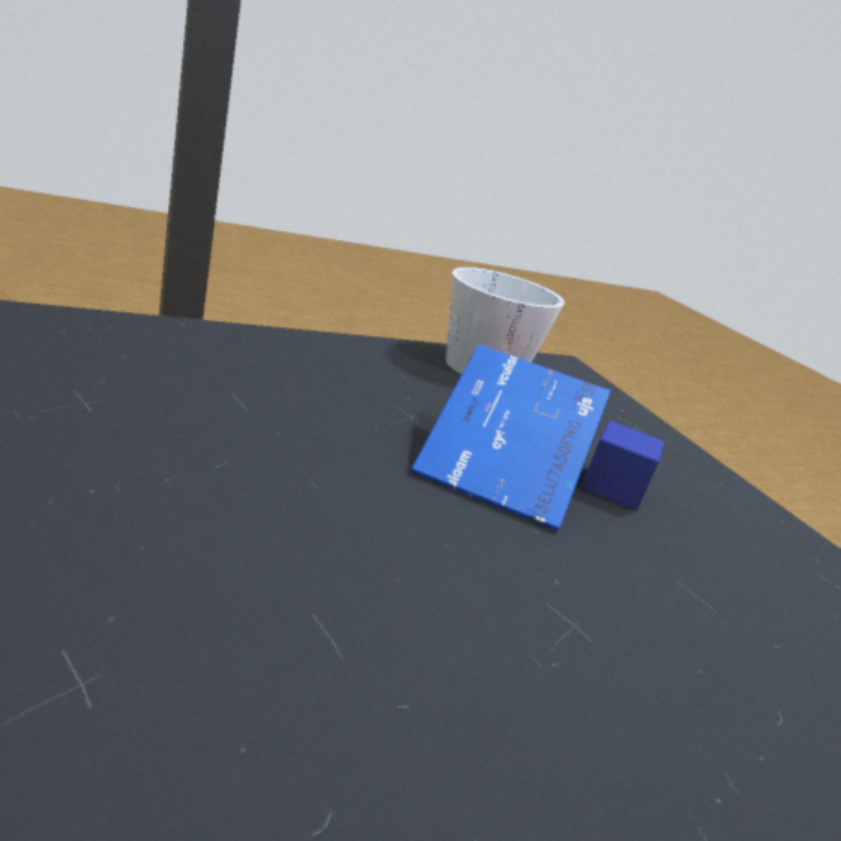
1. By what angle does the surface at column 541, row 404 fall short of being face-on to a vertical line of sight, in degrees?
33 deg.
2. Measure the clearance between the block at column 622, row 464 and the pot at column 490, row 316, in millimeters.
141mm.
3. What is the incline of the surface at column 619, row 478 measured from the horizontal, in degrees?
90 deg.
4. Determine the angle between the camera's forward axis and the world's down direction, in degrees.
66 deg.
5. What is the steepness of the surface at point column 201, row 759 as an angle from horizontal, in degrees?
0 deg.
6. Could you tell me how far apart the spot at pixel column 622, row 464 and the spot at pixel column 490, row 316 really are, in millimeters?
202mm.
